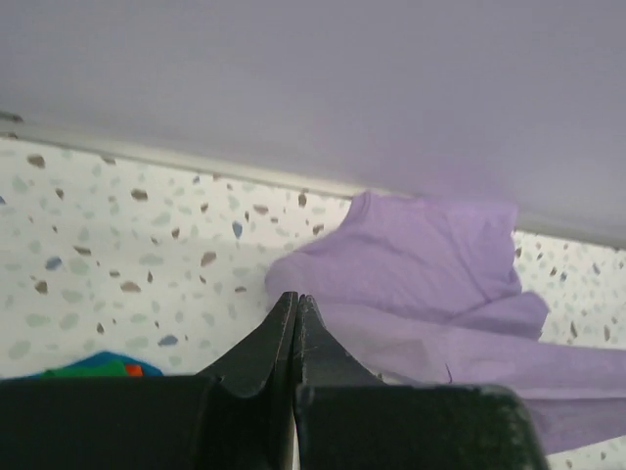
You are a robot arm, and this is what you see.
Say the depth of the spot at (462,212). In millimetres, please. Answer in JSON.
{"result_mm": 626}
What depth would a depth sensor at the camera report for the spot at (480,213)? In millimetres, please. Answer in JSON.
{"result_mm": 639}
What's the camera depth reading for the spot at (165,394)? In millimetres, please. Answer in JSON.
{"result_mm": 33}
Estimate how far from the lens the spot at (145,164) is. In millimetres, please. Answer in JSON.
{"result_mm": 477}
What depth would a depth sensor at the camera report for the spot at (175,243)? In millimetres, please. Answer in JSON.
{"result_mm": 450}
